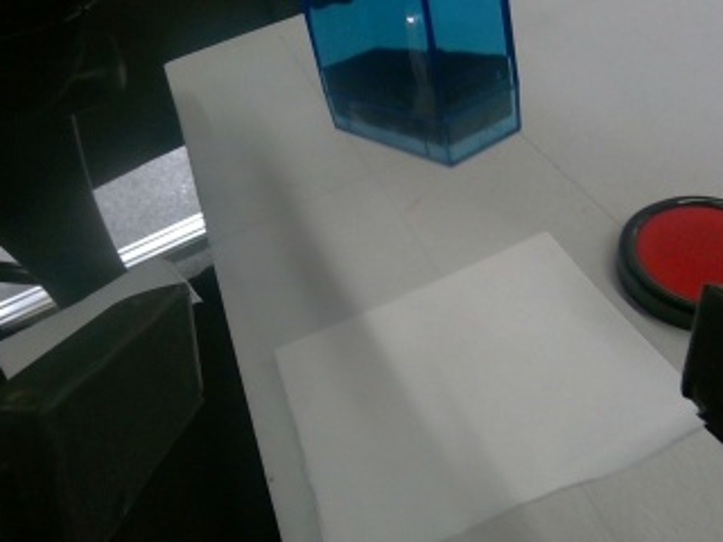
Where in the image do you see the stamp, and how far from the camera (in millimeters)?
[710,251], 203 millimeters

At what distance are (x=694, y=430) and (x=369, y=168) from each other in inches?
8.52

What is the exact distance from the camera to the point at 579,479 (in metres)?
0.173

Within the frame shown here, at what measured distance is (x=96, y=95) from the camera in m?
0.332

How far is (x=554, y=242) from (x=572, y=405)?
84 millimetres

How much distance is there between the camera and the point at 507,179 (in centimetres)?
27.3

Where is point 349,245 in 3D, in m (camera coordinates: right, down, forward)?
(-0.006, -0.014, 0.271)

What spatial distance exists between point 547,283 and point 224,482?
16.7 centimetres

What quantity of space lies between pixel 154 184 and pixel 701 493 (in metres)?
1.546

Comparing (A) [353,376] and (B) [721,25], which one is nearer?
(A) [353,376]

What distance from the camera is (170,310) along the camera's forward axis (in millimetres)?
79

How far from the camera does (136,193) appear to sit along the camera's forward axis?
147.8cm

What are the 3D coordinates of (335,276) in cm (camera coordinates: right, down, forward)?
(-1.3, 0.3, 25.9)

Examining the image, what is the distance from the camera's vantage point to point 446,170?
11.35 inches

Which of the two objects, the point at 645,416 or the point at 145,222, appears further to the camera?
the point at 145,222

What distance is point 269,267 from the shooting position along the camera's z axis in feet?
0.899

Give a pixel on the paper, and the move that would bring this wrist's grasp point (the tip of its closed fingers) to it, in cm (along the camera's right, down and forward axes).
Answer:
[482, 396], offset (3.4, 4.6, 8.9)

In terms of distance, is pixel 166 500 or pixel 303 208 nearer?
pixel 166 500

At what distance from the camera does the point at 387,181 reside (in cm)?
29.4
